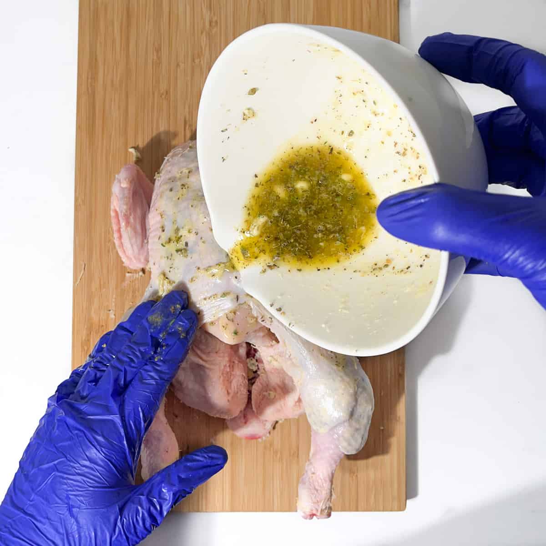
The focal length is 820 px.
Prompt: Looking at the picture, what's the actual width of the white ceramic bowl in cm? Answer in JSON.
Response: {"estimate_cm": 16.0}

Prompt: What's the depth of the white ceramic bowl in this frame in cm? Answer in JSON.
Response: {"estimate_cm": 40.6}

